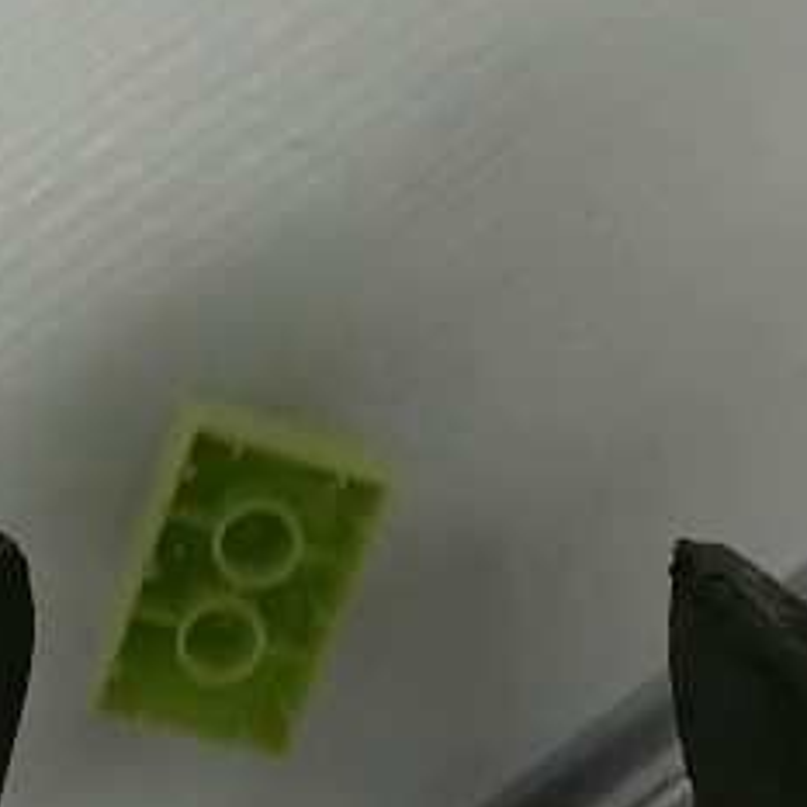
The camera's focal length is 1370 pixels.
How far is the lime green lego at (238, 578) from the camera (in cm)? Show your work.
Actual size ≈ 3.3 cm
Edge pixels: (133, 545), (344, 612)
Size in the image = √((344 − 133)² + (612 − 545)²) = 221 px
Distance = focal length × actual size / size in the image = 1370 × 3.3 / 221 = 20.5 cm
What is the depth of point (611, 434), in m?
0.231
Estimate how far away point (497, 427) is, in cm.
22.6
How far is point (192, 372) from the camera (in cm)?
21.2
